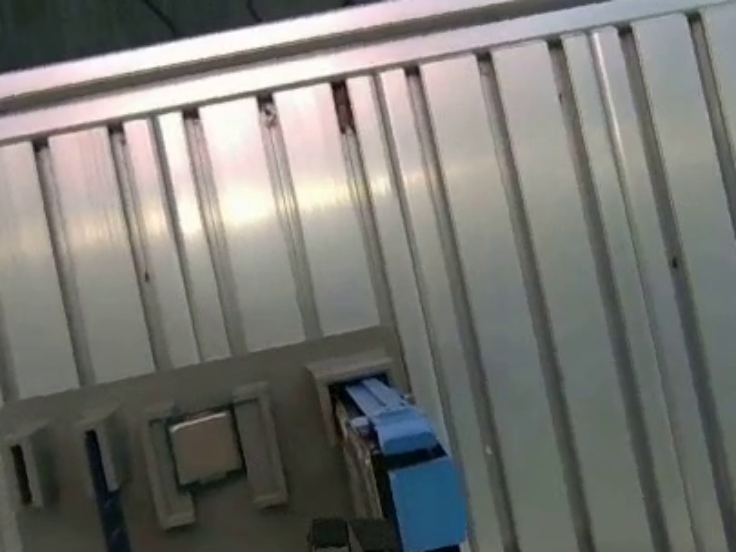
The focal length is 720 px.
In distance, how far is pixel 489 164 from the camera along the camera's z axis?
1.290ft

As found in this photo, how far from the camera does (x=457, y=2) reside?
39.1 cm

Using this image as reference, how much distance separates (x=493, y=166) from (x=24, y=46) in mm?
1067

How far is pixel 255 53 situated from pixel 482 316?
185 mm

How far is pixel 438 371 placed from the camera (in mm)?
388

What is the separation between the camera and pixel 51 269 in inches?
14.18

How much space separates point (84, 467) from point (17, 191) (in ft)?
0.480

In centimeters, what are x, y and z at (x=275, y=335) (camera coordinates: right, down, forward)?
(-4.9, 3.1, 37.4)

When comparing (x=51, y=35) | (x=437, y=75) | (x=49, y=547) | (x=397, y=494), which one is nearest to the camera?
(x=397, y=494)

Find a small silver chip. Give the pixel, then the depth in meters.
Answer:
(206, 445), 0.351 meters

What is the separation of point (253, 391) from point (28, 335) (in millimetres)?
122

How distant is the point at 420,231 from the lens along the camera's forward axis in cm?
38.7

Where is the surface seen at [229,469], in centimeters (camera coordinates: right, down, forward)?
(-6.9, 9.6, 35.4)

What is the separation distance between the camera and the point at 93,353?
0.362 meters

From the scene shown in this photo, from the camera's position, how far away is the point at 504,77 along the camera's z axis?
395 millimetres

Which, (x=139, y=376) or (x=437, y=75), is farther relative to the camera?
(x=437, y=75)

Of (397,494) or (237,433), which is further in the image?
(237,433)

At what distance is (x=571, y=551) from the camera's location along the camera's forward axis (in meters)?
0.392
